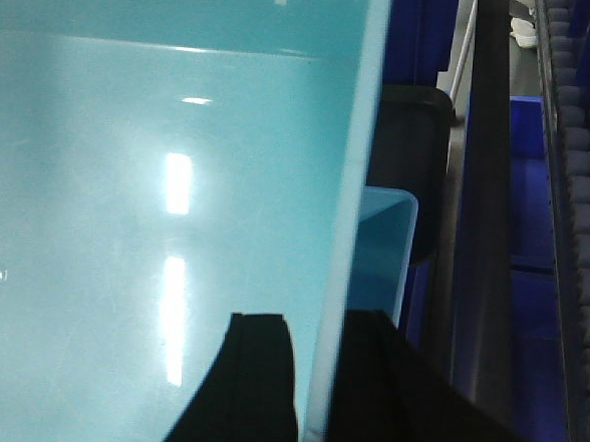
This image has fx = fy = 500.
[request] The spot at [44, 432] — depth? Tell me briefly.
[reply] The z-distance from the camera to the spot at [44, 432] is 7.5in.
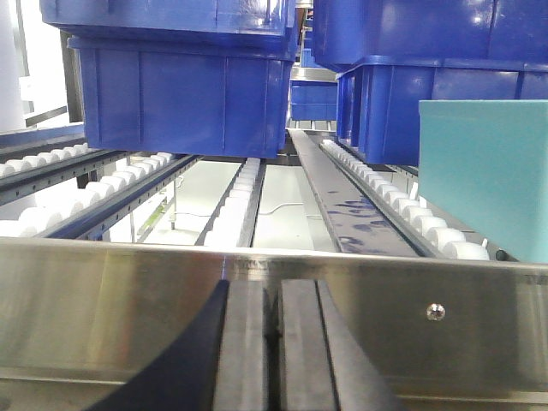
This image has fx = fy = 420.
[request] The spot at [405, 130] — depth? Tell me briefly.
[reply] The z-distance from the camera to the spot at [405, 130] is 26.3in.
